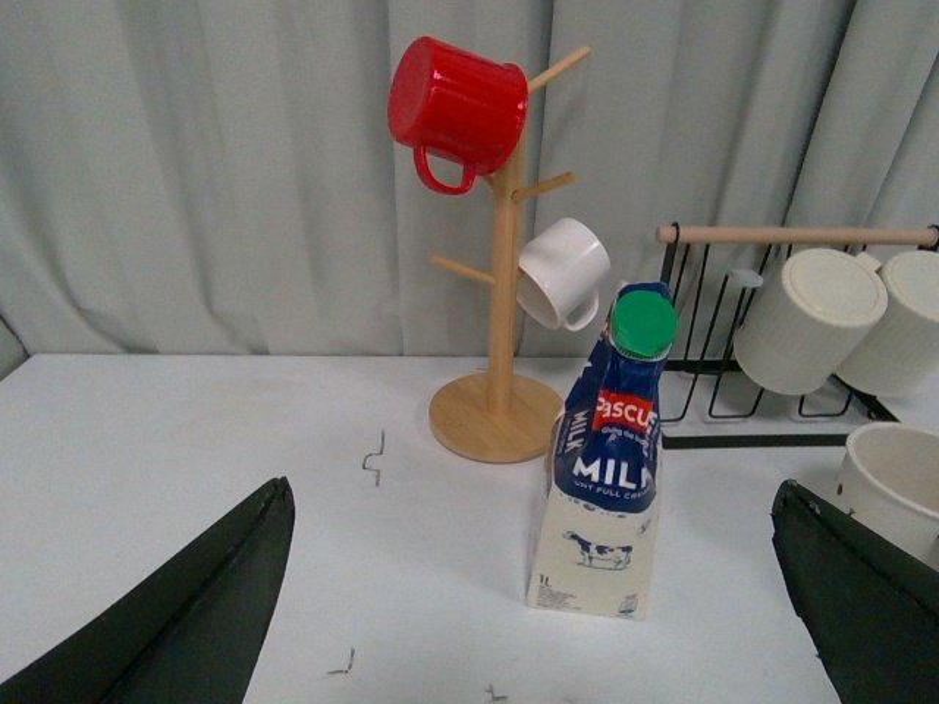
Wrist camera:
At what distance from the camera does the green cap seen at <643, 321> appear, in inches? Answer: It's about 10.6 in away.
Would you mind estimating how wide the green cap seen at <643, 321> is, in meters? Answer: 0.030 m or so.
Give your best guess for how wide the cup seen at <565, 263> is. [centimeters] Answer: About 8.5 cm, judging by the image.
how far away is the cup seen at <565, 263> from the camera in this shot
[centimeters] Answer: Around 46.5 cm.
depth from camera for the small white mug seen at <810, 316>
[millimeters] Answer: Approximately 415 mm.
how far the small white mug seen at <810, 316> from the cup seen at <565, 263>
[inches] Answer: Around 7.1 in.
